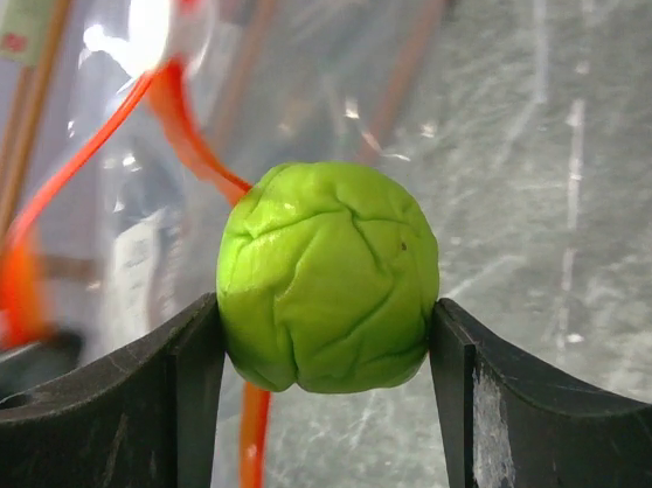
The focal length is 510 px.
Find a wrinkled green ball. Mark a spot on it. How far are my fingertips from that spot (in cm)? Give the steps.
Where the fingertips would meet: pixel (330, 312), depth ~ 14.9 cm
Wrinkled green ball: pixel (328, 244), depth ~ 12.3 cm
Ahead = object depth - fingertip depth = 12.3 - 14.9 = -2.6 cm
Right of the fingertips ~ 0.1 cm
Down from the fingertips ~ -2.0 cm
Distance = sqrt(ahead**2 + right**2 + down**2) = sqrt((-2.6)**2 + 0.1**2 + (-2.0)**2) = 3.3 cm
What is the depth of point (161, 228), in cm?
51.4
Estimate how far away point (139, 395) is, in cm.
8.7
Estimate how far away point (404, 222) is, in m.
0.13
